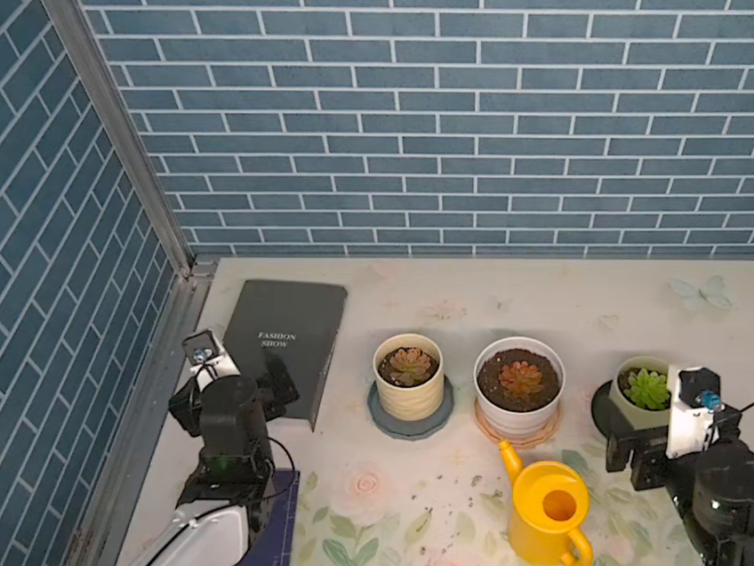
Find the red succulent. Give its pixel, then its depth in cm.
(523, 379), 93.5 cm
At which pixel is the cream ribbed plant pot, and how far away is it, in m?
(408, 367), 0.969 m
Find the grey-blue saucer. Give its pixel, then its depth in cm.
(407, 430), 99.1 cm
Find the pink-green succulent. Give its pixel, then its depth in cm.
(404, 366), 97.1 cm
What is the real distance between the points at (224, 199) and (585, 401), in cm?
72.1
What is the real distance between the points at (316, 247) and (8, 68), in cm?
55.6
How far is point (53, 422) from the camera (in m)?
0.885
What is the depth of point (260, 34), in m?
0.939
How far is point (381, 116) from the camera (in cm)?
104.6
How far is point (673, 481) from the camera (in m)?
0.638
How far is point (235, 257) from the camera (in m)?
1.260
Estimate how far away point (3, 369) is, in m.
0.786
